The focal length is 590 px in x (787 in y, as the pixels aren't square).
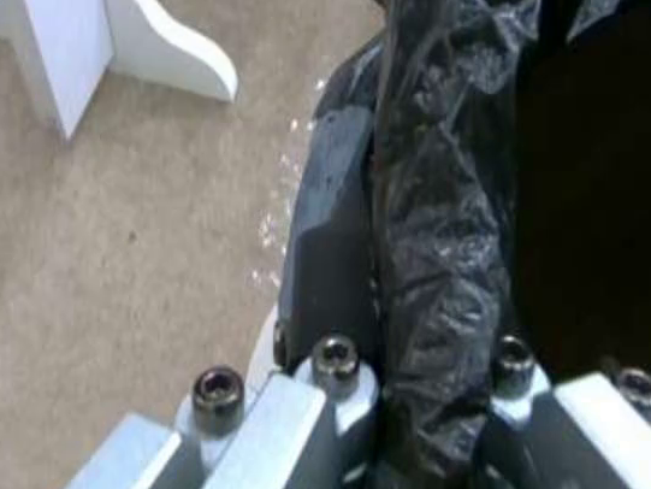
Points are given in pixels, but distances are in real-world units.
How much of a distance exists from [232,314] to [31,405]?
0.179 metres

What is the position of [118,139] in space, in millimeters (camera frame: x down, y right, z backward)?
(-85, -221, -631)

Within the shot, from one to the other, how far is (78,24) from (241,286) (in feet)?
0.813

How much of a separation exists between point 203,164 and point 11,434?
262mm

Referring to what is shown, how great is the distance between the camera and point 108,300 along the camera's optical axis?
553 millimetres

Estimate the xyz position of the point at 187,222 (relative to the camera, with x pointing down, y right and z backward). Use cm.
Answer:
(-1.7, -14.0, -59.8)

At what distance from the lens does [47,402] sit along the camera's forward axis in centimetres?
50.9

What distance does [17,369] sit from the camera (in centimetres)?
51.8

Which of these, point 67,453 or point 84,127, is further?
point 84,127

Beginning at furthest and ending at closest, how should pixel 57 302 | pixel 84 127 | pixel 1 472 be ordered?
pixel 84 127 > pixel 57 302 > pixel 1 472

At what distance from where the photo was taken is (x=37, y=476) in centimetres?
48.3

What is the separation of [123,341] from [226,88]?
0.238m

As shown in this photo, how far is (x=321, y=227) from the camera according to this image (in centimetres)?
12.0

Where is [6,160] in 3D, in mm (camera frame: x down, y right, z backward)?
(-65, -329, -607)

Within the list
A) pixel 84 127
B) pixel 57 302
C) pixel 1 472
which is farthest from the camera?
pixel 84 127

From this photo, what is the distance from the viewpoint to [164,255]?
57.9 centimetres

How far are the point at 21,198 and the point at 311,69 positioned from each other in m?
0.331

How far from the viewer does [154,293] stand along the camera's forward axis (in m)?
0.561

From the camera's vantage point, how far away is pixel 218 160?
0.632m

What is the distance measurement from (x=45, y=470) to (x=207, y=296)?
173mm

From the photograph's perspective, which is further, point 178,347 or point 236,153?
point 236,153

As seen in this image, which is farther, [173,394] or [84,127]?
[84,127]

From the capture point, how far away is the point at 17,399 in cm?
50.7
